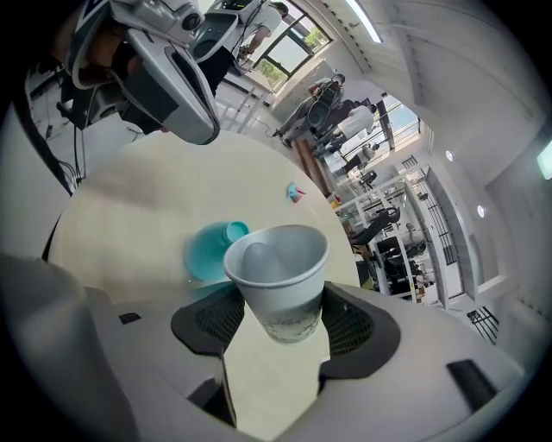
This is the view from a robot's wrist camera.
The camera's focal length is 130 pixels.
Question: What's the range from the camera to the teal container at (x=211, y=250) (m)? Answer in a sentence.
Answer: The depth of the teal container at (x=211, y=250) is 0.12 metres.

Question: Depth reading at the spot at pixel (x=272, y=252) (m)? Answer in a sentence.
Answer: Judging by eye, the spot at pixel (x=272, y=252) is 0.11 metres from the camera.

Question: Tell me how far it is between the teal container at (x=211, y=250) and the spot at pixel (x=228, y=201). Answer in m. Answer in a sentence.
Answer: The distance from the teal container at (x=211, y=250) to the spot at pixel (x=228, y=201) is 0.19 metres.

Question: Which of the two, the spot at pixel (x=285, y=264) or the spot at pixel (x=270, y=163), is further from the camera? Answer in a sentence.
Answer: Of the spot at pixel (x=285, y=264) and the spot at pixel (x=270, y=163), the camera is farther from the spot at pixel (x=270, y=163).

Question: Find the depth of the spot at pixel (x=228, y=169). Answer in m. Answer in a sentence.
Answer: The depth of the spot at pixel (x=228, y=169) is 0.32 metres.

